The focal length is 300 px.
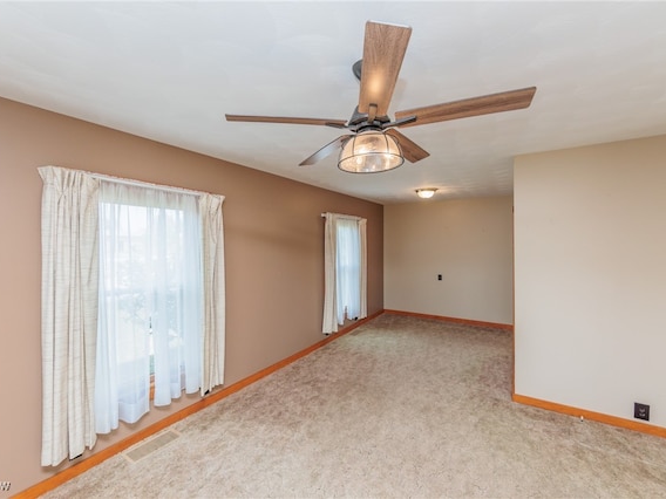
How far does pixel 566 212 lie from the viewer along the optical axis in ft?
9.45

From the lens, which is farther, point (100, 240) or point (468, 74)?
point (100, 240)

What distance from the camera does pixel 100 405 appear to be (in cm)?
206

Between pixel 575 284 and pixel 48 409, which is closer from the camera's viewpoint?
pixel 48 409

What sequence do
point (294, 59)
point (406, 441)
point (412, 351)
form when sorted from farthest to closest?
point (412, 351) > point (406, 441) > point (294, 59)

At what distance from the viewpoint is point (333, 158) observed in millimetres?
3050

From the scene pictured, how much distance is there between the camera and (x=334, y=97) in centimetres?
178

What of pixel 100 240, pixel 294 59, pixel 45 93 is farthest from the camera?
pixel 100 240

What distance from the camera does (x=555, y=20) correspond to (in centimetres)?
122

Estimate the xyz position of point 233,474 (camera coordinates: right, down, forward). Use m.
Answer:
(-0.67, 1.51, 2.01)

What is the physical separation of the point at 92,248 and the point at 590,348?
4.08m

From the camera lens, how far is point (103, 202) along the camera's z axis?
2.08 meters

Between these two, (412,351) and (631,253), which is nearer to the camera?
(631,253)

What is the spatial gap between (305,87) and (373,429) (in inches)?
103

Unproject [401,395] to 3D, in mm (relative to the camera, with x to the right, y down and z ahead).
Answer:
(694, 1499, 3156)

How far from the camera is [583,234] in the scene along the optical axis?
9.25 feet

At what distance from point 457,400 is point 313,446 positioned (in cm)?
157

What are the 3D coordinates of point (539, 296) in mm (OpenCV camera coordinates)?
(1966, 453, 2995)

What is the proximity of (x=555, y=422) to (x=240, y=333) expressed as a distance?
3023 mm

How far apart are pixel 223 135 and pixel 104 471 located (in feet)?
8.30

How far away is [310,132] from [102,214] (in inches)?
63.1

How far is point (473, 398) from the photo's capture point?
10.1 ft

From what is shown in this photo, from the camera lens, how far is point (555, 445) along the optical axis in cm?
239
